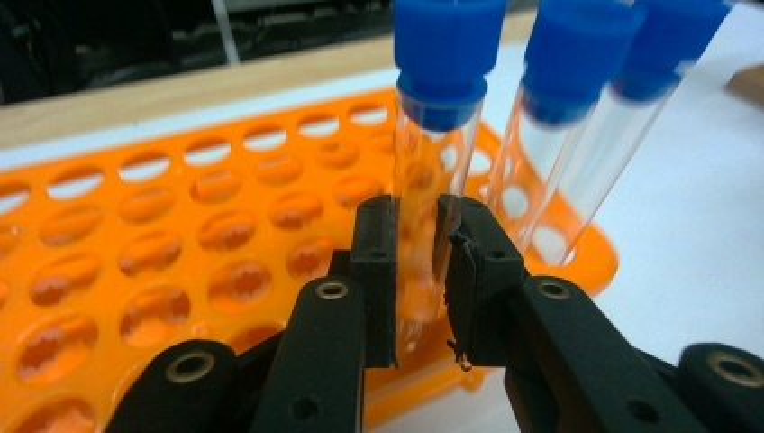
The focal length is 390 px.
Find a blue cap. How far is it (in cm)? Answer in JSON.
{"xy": [584, 29], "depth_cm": 5.8}
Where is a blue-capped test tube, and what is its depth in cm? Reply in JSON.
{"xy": [447, 29], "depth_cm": 5.0}
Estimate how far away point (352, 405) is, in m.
0.048
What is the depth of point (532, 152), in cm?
7.8
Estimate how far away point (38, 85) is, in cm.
108.9
